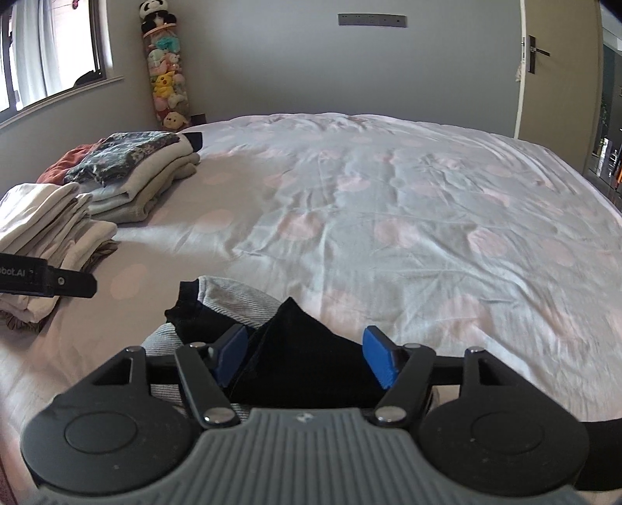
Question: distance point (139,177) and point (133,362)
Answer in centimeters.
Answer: Looks like 52.7 centimeters.

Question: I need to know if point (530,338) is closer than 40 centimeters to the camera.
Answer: Yes

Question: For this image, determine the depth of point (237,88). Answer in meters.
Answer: Close to 1.770 meters.

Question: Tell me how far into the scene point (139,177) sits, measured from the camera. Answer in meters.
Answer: 0.483 meters, roughly.

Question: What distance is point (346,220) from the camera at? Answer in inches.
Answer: 17.8 inches or so.

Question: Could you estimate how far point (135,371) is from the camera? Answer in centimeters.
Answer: It's roughly 6.9 centimeters from the lens.

